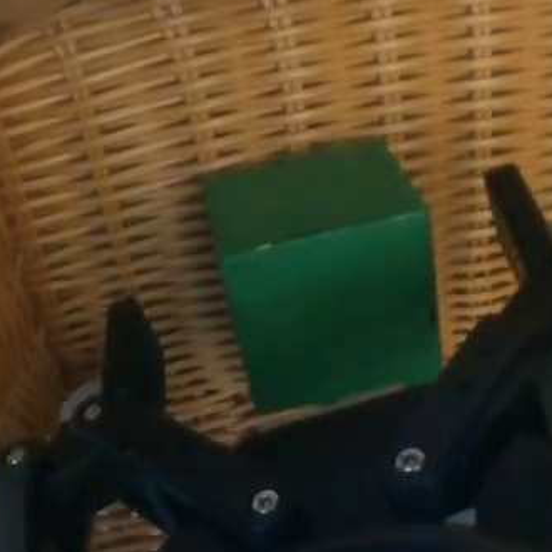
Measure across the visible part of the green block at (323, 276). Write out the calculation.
Actual span ≈ 4.9 cm
Edges: (230, 299), (432, 250)
Apparent span = √((432 − 230)² + (299 − 250)²) = 208 px
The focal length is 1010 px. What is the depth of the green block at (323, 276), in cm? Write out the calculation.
Depth = focal length × actual span ÷ apparent span = 1010 × 4.9 ÷ 208 = 23.8 cm
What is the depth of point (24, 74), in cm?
26.6
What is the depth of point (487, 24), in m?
0.27
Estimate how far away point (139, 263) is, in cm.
29.6
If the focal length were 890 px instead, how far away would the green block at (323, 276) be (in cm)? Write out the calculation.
Depth = focal length × actual span ÷ apparent span = 890 × 4.9 ÷ 208 = 21.0 cm
